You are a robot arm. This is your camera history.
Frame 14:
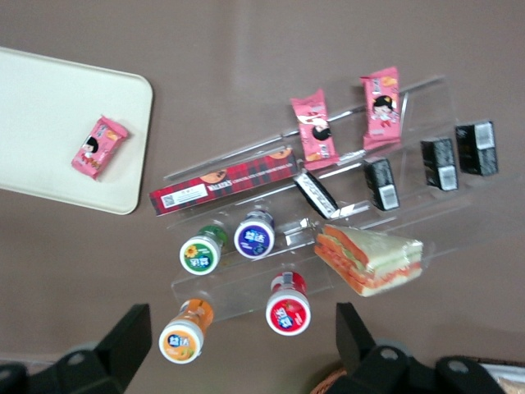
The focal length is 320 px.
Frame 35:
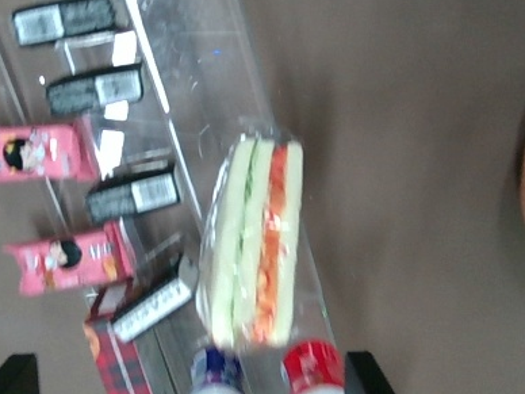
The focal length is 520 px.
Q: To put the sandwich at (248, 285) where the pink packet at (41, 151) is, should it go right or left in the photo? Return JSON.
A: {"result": "left"}
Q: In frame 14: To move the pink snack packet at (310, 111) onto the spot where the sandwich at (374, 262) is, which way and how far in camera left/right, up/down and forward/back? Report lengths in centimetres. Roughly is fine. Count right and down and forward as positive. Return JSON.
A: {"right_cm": 5, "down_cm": 21, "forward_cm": -16}
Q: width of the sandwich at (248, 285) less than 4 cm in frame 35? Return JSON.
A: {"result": false}
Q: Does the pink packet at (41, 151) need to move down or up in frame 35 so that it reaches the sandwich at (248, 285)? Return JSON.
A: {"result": "down"}
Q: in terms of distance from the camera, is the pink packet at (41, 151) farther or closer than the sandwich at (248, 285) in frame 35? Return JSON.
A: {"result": "farther"}
